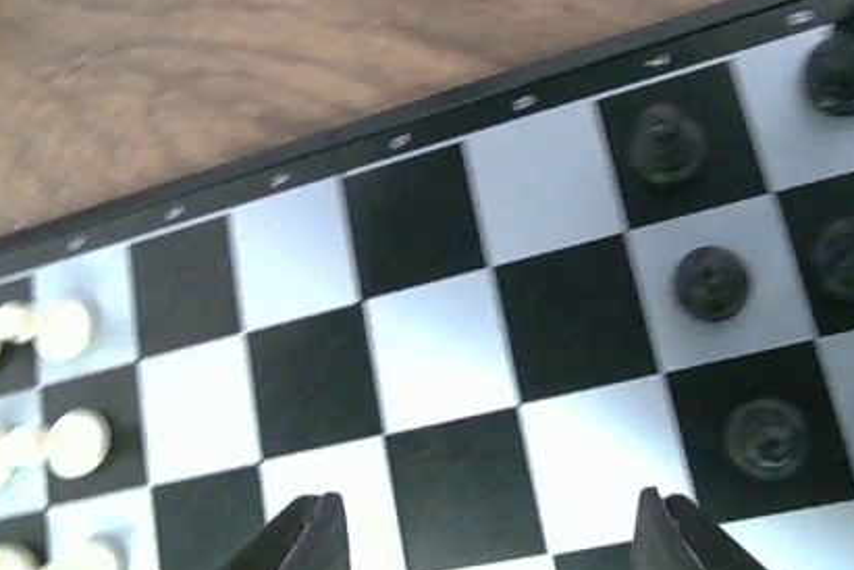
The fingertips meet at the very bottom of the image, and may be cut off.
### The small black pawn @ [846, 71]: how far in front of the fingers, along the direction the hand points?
about 0.092 m

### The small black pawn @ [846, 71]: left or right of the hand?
right

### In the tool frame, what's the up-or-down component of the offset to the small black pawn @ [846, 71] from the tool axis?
up by 0.035 m

